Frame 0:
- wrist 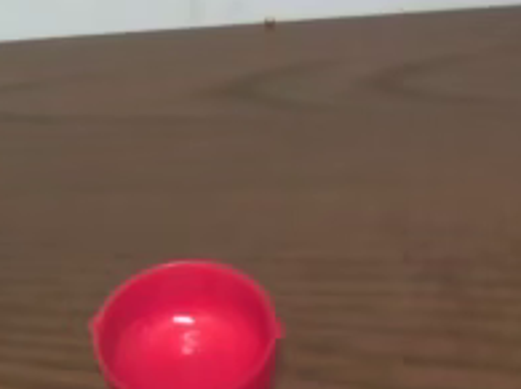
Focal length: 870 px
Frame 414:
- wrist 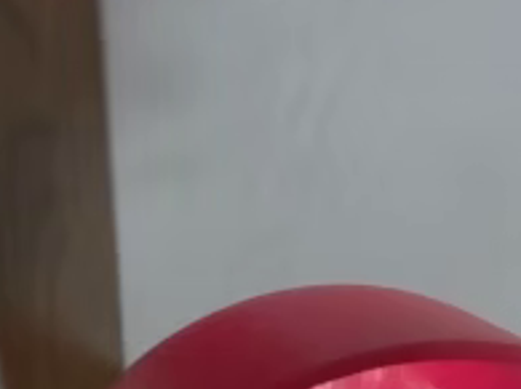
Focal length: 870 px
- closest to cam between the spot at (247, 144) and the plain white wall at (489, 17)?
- the plain white wall at (489, 17)
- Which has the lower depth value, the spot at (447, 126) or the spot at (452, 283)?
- the spot at (447, 126)
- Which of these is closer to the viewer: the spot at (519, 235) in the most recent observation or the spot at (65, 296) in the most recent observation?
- the spot at (519, 235) in the most recent observation
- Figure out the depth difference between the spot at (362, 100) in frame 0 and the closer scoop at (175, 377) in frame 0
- about 0.188 metres
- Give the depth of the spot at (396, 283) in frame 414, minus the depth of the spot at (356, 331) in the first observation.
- 0.275 metres
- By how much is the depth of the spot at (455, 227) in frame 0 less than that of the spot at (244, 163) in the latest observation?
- 0.201 metres
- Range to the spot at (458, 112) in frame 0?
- about 0.491 metres
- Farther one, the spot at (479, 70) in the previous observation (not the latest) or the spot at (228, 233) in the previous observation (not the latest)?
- the spot at (479, 70) in the previous observation (not the latest)
